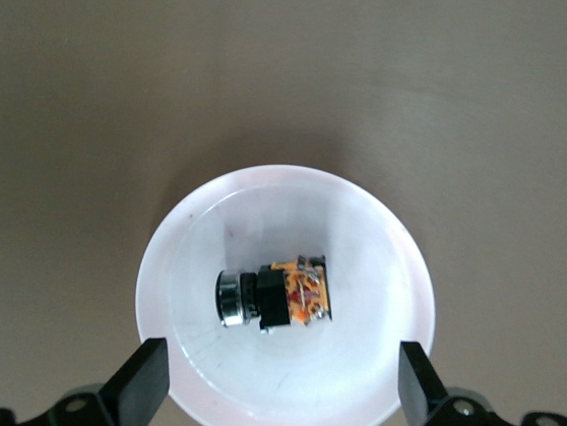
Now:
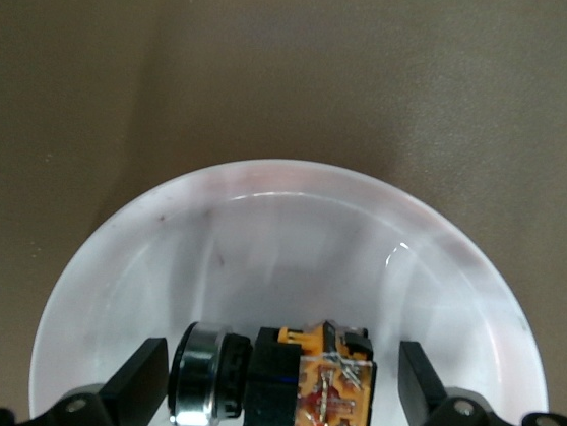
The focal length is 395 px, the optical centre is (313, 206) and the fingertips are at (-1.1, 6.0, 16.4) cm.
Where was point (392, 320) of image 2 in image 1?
[337, 245]
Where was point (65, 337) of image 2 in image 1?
[150, 299]
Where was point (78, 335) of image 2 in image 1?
[157, 297]
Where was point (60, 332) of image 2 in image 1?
[147, 298]
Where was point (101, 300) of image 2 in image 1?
[166, 271]
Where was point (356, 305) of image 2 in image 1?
[314, 241]
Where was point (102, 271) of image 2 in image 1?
[163, 254]
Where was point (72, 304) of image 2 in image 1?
[151, 277]
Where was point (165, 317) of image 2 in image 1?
[204, 274]
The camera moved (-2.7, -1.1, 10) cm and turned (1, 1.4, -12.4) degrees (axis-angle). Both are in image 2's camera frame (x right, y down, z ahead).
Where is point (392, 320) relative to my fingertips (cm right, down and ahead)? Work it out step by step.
In image 1: (337, 245)
Lens distortion: small
Without the rotation = (337, 245) rotated by (-1, -1.4, 12.4) degrees = (318, 255)
Disparity in x = 318 − 392 = -74 px
Pixels from centre = 318 − 313 = 5 px
Depth = (focal length × move right − pixels from centre × move ahead) ÷ disparity = (395 × (-2.7) − 5 × 10) ÷ (-74) = (-1066.5 − 50) ÷ (-74) = -1116.5 ÷ (-74) = 15.1 cm
Right of the camera = (x − centre x) × depth ÷ focal length = (392 − 313) × 15.1 ÷ 395 = 3.0 cm
Down from the camera = (y − centre y) × depth ÷ focal length = (320 − 206) × 15.1 ÷ 395 = 4.4 cm
From the fingertips = (right, down, depth) − fingertips = (3.0, 4.4, 15.1) − (-1.1, 6.0, 16.4) = (4.1, -1.6, -1.3) cm
Between the fingers? maybe
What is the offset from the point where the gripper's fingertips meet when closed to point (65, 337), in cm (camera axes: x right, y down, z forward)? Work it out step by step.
In image 1: (150, 299)
Lens distortion: small
Without the rotation = (150, 299) rotated by (-1, -1.4, 12.4) degrees = (121, 268)
Disparity in y = 268 − 337 = -69 px
Pixels from centre = 268 − 206 = 62 px
Depth = (focal length × move down − pixels from centre × move ahead) ÷ disparity = (395 × (-1.1) − 62 × 10) ÷ (-69) = (-434.5 − 620) ÷ (-69) = -1054.5 ÷ (-69) = 15.3 cm
Right of the camera = (x − centre x) × depth ÷ focal length = (65 − 313) × 15.3 ÷ 395 = -9.6 cm
Down from the camera = (y − centre y) × depth ÷ focal length = (337 − 206) × 15.3 ÷ 395 = 5.1 cm
From the fingertips = (right, down, depth) − fingertips = (-9.6, 5.1, 15.3) − (-1.1, 6.0, 16.4) = (-8.5, -0.9, -1.1) cm
Between the fingers? no
